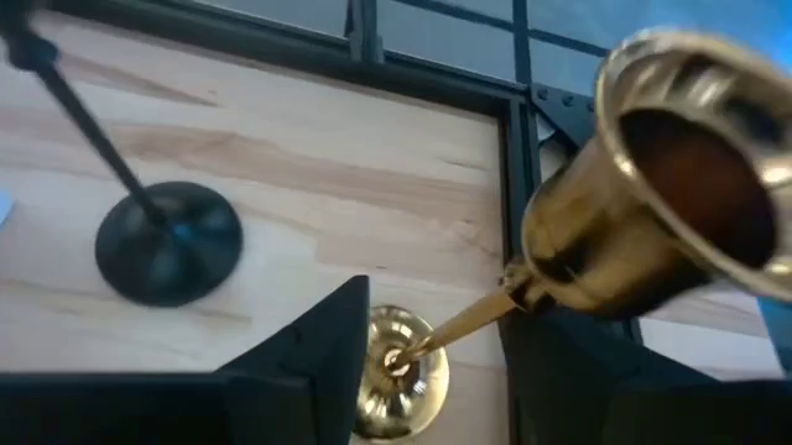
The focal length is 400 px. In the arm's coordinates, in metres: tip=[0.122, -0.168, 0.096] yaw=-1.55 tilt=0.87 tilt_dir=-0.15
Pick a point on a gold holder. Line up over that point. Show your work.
Gold holder: at (650, 220)
Spot straight below the gripper: (374, 361)
Error right in the picture ≈ 0.013 m
Error up in the picture ≈ -0.008 m (measured in the arm's xy plane; from this camera angle, the point appears above the landing spot)
Picture right, in the arm's axes = (cos(yaw), sin(yaw)) = (cos(-1.55), sin(-1.55)) = (0.021, -1.000)
Picture up, in the arm's axes = (-sin(yaw), cos(yaw)) = (1.000, 0.021)
Move = error right · picture right + error up · picture up = 0.013 · (0.021, -1.000) + (-0.008) · (1.000, 0.021) = (-0.008, -0.013) m
Goal = tip + move = (0.122, -0.168) + (-0.008, -0.013) = (0.114, -0.181) m
Distance to move = √((-0.008)² + (-0.013)²) = 0.015 m
Already lined up (within 0.02 m)? 0.015 < 0.02, so yes
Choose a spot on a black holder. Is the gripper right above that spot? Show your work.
Black holder: at (168, 239)
Spot straight below the gripper: (374, 361)
Error right in the picture ≈ -0.109 m
Error up in the picture ≈ 0.055 m
Picture right, in the arm's axes = (cos(yaw), sin(yaw)) = (cos(-1.55), sin(-1.55)) = (0.021, -1.000)
Picture up, in the arm's axes = (-sin(yaw), cos(yaw)) = (1.000, 0.021)
Move = error right · picture right + error up · picture up = -0.109 · (0.021, -1.000) + 0.055 · (1.000, 0.021) = (0.053, 0.110) m
Goal = tip + move = (0.122, -0.168) + (0.053, 0.110) = (0.175, -0.058) m
Distance to move = √(0.053² + 0.110²) = 0.122 m
Lined up (within 0.02 m)? 0.122 ≥ 0.02, so no
